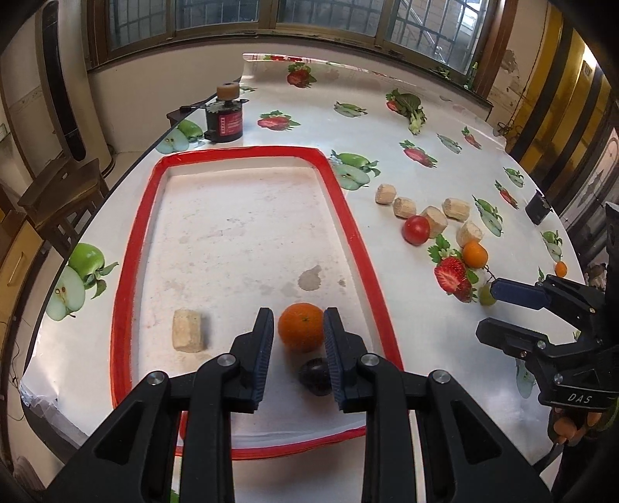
1. Tell me how much more distant the surface at (280,274) is than the surface at (184,328).
[a] 0.129 m
[b] 0.042 m
[c] 0.061 m
[d] 0.089 m
c
2. How much farther from the viewer is the surface at (237,180) than the surface at (353,341)?
[a] 0.443 m
[b] 0.181 m
[c] 0.283 m
[d] 0.694 m
b
3. What depth would a depth sensor at the camera report for the surface at (288,415)?
[a] 0.143 m
[b] 0.071 m
a
4. Of the surface at (404,207) and the surface at (455,357), which is a longer way from the camera?
[a] the surface at (404,207)
[b] the surface at (455,357)
a
